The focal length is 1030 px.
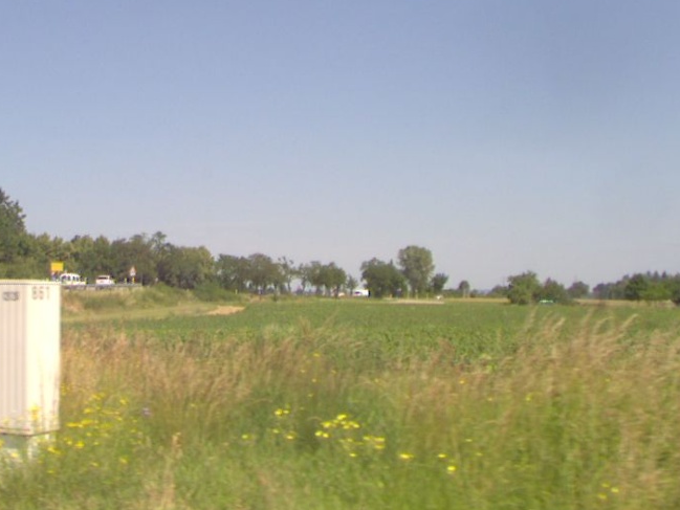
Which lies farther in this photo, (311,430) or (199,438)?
(311,430)

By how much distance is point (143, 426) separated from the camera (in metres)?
7.54

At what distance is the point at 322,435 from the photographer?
746 centimetres

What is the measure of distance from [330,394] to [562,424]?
1.59m

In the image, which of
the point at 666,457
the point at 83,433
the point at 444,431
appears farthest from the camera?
the point at 444,431

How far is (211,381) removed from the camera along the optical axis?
28.5 feet

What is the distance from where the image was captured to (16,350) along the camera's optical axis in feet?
23.5

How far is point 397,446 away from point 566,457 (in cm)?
138

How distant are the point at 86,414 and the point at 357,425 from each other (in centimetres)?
205

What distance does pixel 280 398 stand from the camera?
851cm

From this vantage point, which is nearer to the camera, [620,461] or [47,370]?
[620,461]

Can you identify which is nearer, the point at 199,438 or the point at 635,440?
the point at 635,440

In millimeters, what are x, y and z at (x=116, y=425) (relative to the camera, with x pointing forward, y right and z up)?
(7201, -1592, -1175)

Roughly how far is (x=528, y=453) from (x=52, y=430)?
3173 mm

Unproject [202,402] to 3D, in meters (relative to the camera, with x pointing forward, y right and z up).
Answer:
(8.13, -1.10, -1.13)

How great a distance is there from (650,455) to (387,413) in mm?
2577

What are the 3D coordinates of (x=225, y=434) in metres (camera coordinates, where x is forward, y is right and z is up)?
(7.68, -0.86, -1.29)

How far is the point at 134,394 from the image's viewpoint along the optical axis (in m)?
8.55

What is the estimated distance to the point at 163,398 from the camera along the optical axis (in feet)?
26.0

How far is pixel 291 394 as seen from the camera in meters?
8.03

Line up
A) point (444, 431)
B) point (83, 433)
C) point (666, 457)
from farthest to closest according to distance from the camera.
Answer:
point (444, 431), point (83, 433), point (666, 457)

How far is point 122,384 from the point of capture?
28.9 feet

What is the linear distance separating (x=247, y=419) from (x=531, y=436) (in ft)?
6.85
